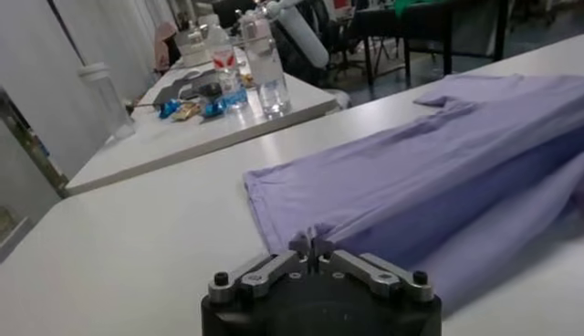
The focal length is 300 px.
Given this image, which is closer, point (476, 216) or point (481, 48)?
point (476, 216)

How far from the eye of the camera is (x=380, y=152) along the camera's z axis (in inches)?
16.11

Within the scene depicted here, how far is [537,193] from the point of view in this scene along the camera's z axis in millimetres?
276

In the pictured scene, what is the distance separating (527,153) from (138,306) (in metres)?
0.41

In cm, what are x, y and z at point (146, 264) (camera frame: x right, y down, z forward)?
(-16.0, 10.0, 32.8)

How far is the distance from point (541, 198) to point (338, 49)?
3.76m

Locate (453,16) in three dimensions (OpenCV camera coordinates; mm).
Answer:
(1208, -1162, 2227)

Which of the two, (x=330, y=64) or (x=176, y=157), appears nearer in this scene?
(x=176, y=157)

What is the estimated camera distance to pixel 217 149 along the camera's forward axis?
0.62 meters

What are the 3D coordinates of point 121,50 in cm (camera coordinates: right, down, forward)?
(-201.8, -144.1, 352.8)

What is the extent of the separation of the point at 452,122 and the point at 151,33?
5815 mm

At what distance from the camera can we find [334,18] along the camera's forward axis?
4.79m

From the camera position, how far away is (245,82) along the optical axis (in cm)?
98.4

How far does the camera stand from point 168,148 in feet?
2.12

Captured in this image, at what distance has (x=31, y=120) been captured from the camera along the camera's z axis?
1686 mm

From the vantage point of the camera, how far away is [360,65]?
3.82 metres

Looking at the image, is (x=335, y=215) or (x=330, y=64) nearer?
(x=335, y=215)

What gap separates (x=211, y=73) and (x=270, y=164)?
1.18m

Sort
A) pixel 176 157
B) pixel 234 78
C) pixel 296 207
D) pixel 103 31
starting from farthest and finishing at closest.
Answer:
pixel 103 31 > pixel 234 78 > pixel 176 157 > pixel 296 207

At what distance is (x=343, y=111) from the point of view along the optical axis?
572mm

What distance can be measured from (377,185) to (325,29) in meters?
3.69

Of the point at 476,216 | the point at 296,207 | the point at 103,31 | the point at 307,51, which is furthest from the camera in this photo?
the point at 103,31

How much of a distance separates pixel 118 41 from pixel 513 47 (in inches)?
176.62
